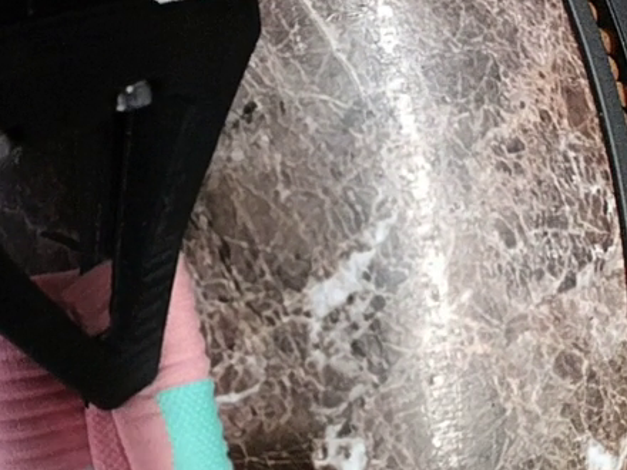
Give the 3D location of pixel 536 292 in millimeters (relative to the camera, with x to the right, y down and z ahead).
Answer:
(57, 14, 116)

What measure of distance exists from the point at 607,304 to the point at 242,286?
0.10 m

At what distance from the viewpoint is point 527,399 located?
114 mm

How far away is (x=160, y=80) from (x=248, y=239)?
55 mm

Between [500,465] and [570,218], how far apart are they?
66mm

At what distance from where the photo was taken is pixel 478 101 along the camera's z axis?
0.12 m

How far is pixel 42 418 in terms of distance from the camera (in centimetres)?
9.2

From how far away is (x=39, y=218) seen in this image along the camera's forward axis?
0.348ft

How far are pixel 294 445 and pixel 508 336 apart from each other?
0.06 meters

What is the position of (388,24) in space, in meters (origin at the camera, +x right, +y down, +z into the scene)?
(0.020, -0.054, 0.118)

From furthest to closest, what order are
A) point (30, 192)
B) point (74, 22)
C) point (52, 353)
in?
point (30, 192), point (52, 353), point (74, 22)

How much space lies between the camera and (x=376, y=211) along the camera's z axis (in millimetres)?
114

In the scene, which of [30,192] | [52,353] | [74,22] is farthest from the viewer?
[30,192]

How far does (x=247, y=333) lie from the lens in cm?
10.9

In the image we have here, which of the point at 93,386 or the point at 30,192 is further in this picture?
the point at 30,192

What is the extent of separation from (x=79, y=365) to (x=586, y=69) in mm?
148

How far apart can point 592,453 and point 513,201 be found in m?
0.07

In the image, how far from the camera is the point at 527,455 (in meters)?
0.11

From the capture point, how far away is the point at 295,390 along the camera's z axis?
0.356ft

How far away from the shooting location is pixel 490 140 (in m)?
0.12

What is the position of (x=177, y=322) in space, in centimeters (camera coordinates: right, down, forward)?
(-2.8, 1.8, 9.7)

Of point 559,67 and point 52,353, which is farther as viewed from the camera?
point 559,67

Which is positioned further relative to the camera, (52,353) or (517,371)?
(517,371)
